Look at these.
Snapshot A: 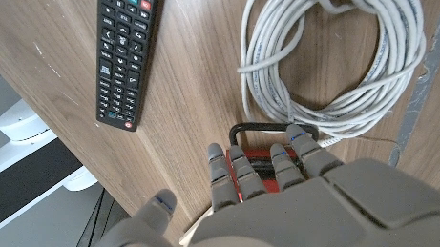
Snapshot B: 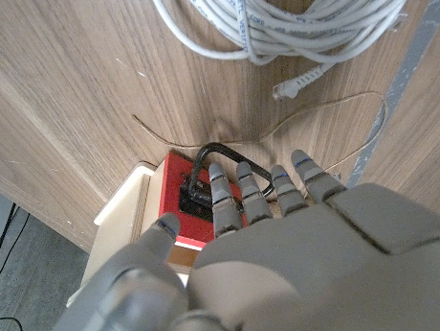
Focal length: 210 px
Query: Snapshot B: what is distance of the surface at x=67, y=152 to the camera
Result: Around 0.246 meters.
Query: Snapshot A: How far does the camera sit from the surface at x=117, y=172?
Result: Around 0.338 meters.
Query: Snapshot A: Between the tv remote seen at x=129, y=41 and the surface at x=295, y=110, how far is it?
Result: Around 0.181 meters.
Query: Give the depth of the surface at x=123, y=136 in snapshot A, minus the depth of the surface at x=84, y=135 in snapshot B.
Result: 0.069 meters.
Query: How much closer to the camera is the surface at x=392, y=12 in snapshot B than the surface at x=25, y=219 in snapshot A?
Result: 0.855 meters.
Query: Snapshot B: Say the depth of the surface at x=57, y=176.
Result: Around 0.270 meters.
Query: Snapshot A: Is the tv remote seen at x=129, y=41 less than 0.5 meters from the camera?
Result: Yes.
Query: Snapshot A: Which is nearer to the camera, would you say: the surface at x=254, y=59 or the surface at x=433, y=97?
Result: The surface at x=254, y=59.
